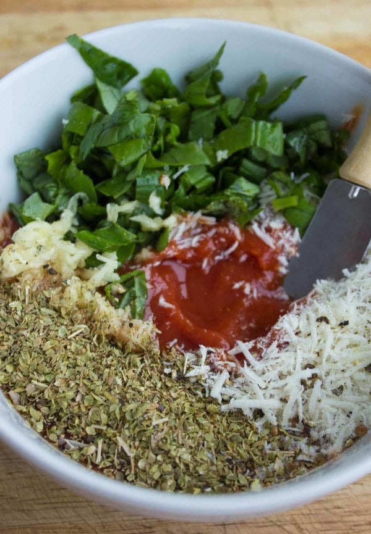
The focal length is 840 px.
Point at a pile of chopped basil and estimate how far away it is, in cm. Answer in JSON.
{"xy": [174, 155], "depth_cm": 27.9}
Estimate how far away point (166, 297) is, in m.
0.272
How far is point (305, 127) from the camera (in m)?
0.291
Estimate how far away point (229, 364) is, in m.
0.255
